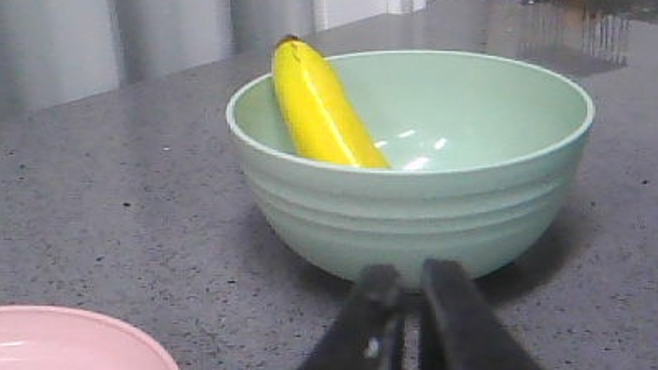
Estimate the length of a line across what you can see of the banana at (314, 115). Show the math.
Physical size ≈ 3.6 cm
Edges: (290, 129), (346, 97)
Apparent size = √((346 - 290)² + (129 - 97)²) = 64 px
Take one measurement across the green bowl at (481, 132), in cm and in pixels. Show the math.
Physical size ≈ 16.2 cm
Edges: (242, 168), (574, 168)
Apparent size = 574 - 242 = 332 px
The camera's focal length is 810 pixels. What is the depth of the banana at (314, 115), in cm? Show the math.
Depth = focal length × physical size / apparent size = 810 × 3.6 / 64 = 45.6 cm
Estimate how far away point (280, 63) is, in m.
0.478
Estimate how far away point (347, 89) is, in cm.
52.3
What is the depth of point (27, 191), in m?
0.547
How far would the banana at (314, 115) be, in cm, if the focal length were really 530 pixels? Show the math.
Depth = focal length × physical size / apparent size = 530 × 3.6 / 64 = 29.8 cm
